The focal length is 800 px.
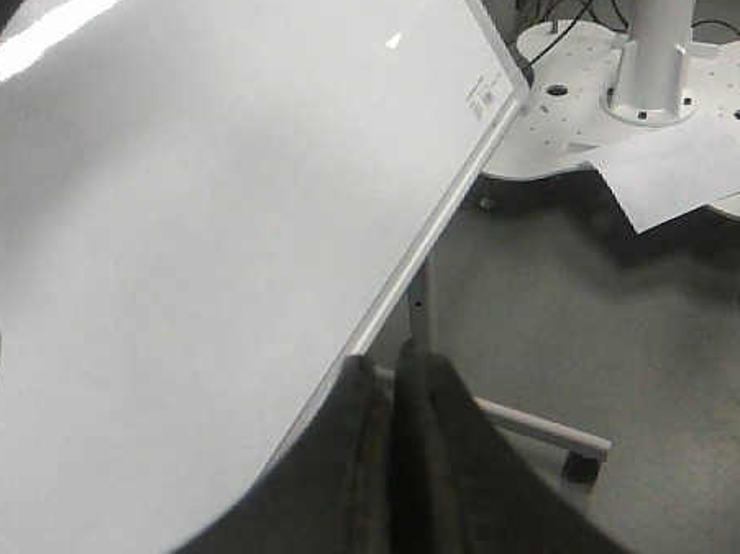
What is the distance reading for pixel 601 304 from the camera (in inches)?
68.38

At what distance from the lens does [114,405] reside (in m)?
0.443

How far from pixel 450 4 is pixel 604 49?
177.7 centimetres

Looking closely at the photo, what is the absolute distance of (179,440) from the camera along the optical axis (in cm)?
47.0

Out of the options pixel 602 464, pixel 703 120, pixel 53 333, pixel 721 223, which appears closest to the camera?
pixel 53 333

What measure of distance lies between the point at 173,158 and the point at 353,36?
21.3cm

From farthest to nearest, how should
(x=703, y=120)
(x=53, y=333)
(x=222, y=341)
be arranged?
(x=703, y=120), (x=222, y=341), (x=53, y=333)

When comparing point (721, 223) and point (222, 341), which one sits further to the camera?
point (721, 223)

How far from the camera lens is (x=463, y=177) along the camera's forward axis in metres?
0.736

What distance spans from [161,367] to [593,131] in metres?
1.777

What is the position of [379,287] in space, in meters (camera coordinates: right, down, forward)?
(0.008, 0.008, 0.616)

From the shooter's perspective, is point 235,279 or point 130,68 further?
point 235,279

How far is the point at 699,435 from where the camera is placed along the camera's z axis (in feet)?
4.815

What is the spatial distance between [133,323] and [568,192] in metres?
1.724

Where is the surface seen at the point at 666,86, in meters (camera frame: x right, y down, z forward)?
(0.758, -0.487, 2.010)

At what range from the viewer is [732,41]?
2583 millimetres

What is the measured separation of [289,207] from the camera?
0.554 meters

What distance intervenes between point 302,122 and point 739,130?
1748 millimetres

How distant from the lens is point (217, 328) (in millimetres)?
497

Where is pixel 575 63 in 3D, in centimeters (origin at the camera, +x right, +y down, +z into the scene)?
(60.4, -63.0, 232.0)

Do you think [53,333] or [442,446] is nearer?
[442,446]

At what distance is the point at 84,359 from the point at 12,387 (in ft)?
0.127

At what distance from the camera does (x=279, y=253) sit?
543 mm
